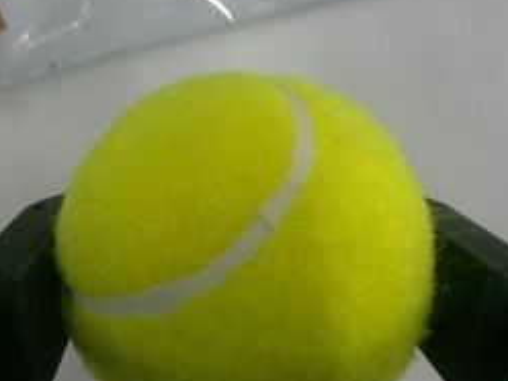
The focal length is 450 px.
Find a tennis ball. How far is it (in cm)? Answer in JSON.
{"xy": [244, 228], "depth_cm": 6.4}
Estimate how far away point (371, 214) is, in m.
0.07
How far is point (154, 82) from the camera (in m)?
0.16
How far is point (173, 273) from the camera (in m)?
0.07
